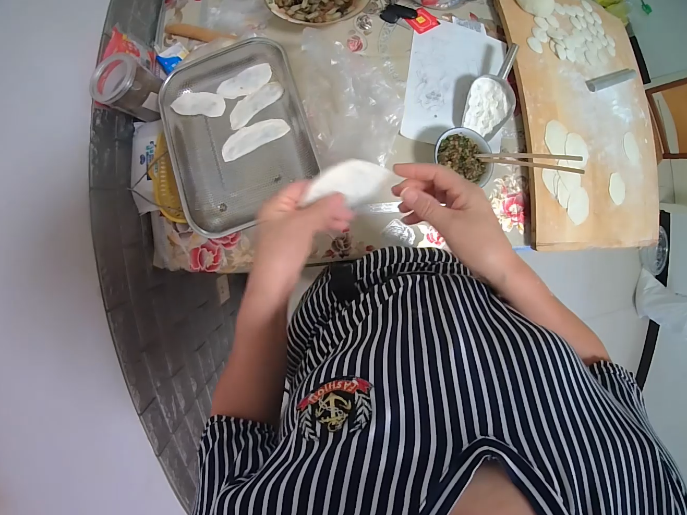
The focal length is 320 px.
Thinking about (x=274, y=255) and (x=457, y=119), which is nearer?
(x=274, y=255)

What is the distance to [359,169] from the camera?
32.8cm

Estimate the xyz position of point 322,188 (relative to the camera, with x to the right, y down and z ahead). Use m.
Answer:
(-0.022, -0.073, 0.332)

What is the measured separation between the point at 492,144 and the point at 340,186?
41.6 centimetres

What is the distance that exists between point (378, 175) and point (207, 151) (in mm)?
302

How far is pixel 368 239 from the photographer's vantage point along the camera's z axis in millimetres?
581

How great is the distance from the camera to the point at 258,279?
309mm

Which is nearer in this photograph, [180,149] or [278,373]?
[278,373]

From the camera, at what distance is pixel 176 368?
0.612 metres

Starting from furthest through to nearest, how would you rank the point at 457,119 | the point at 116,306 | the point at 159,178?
the point at 457,119, the point at 159,178, the point at 116,306

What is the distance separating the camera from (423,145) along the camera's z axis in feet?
1.874

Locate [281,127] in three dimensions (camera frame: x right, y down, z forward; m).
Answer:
(-0.096, -0.207, 0.471)

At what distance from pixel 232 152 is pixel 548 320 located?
0.491m

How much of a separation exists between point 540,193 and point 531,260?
160.1 centimetres

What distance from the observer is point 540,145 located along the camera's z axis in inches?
21.36

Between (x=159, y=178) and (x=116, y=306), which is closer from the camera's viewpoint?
(x=116, y=306)

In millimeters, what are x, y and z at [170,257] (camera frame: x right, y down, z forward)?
(-344, -4, 573)

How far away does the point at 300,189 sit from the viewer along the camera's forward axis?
33.2 cm

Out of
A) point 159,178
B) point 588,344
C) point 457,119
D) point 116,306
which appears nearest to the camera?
point 588,344

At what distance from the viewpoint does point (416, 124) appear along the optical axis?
1.844 ft

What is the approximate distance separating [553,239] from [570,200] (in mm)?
98

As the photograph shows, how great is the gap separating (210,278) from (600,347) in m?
0.956

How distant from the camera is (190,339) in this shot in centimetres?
72.6
